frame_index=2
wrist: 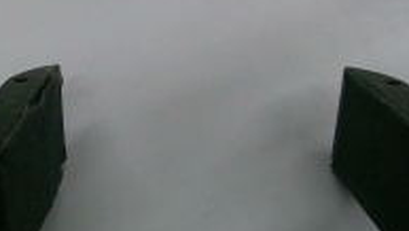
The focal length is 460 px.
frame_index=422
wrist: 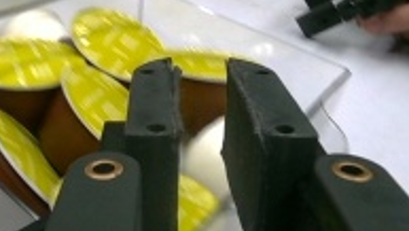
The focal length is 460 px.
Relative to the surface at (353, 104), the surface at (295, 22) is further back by 0.162 m.
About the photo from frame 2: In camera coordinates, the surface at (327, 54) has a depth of 0.177 m.
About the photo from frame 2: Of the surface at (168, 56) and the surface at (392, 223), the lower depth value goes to the surface at (392, 223).
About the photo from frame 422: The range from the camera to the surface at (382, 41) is 0.602 m.
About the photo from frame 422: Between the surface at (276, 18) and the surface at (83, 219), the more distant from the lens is the surface at (276, 18).
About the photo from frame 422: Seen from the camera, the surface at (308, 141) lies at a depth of 0.083 m.
